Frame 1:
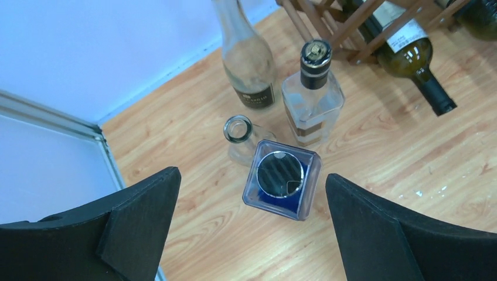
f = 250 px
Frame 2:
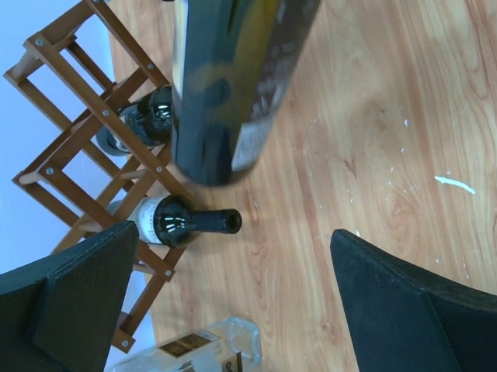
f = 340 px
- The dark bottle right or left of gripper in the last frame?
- Left
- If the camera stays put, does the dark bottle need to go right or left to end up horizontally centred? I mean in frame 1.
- Left
